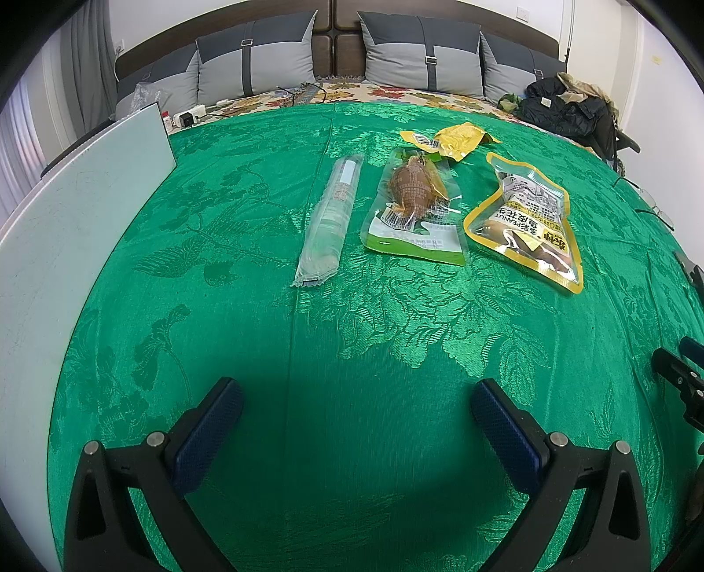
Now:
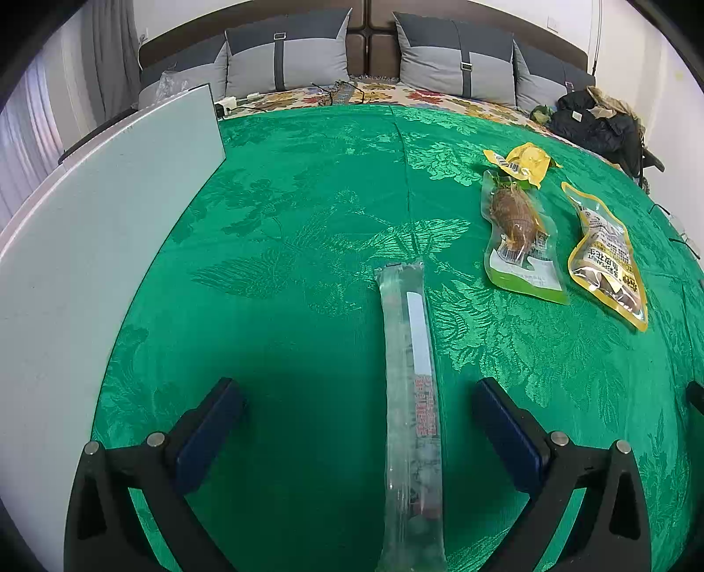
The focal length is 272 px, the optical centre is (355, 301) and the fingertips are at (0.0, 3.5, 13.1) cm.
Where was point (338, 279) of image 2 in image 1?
[232, 257]
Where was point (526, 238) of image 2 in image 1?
[417, 204]
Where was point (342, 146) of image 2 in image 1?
[273, 145]
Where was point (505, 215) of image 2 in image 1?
[397, 186]
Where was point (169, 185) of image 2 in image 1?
[122, 194]
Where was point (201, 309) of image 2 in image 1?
[135, 289]
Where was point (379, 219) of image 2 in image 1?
[280, 204]
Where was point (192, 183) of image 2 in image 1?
[143, 191]
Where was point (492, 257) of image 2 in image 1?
[373, 224]
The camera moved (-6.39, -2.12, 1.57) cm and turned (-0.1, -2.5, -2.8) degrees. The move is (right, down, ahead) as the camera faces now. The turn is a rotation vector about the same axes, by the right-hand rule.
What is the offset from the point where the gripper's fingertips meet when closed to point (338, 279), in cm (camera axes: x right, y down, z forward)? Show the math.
Match in image 1: (232, 257)
Lens distortion: too large to triangulate
Depth by eye ≈ 15.4 cm
Right of the camera = (x - centre x) · depth / focal length = (338 - 355) · 15.4 / 272 = -1.0 cm
Down from the camera = (y - centre y) · depth / focal length = (279 - 301) · 15.4 / 272 = -1.2 cm
Offset = (right, down, depth) - fingertips = (-1.0, -1.2, 15.4) - (0.0, 3.5, 13.1) = (-1.0, -4.7, 2.3) cm
Between the fingers? no
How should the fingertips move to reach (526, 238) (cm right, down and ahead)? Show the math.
Match in image 1: (417, 204)
Lens distortion: too large to triangulate
Depth by eye ≈ 15.7 cm
Right of the camera ≈ 11.7 cm
Down from the camera ≈ -4.3 cm
Offset = (right, down, depth) - fingertips = (11.7, -4.3, 15.7) - (0.0, 3.5, 13.1) = (11.7, -7.8, 2.6) cm
Between the fingers? no
